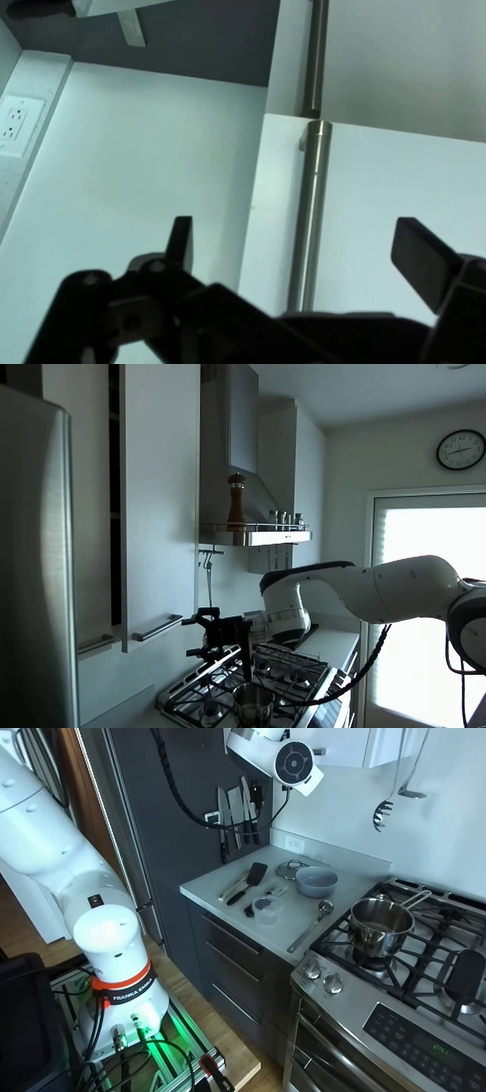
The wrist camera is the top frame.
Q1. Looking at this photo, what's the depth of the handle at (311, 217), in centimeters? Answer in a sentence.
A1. The estimated depth of the handle at (311, 217) from the camera is 31.1 centimeters.

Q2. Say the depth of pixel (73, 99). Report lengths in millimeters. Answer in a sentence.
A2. Pixel (73, 99) sits 710 millimeters from the camera.

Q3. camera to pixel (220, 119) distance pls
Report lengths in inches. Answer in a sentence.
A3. Pixel (220, 119) is at a depth of 28.2 inches.

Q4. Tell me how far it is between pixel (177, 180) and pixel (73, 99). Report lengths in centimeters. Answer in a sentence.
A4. Taking depth into account, pixel (177, 180) and pixel (73, 99) are 27.1 centimeters apart.

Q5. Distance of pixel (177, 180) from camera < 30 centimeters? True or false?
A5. false

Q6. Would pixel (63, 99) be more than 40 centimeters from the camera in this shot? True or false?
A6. true

